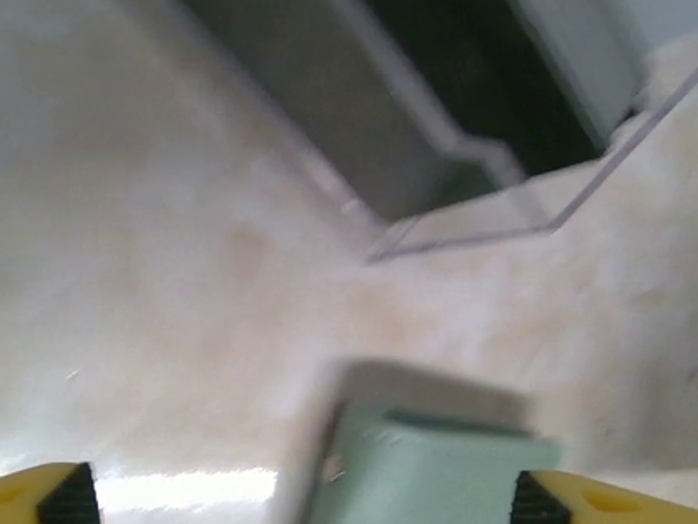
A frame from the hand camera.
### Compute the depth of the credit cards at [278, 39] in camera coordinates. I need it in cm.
11.8

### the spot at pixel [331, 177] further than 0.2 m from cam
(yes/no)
no

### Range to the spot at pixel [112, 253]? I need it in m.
0.131

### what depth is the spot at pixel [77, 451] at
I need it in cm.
13.5

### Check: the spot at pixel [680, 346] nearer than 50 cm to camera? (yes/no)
yes

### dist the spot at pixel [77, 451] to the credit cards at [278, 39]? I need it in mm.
94

